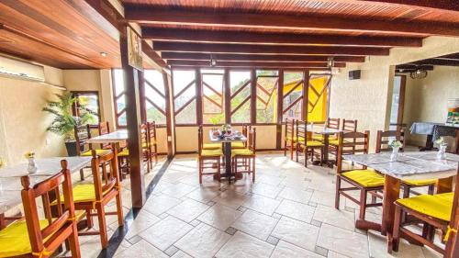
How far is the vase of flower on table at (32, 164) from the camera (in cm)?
183.1
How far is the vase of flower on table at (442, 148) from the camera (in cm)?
215.8
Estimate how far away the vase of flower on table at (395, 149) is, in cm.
214.5
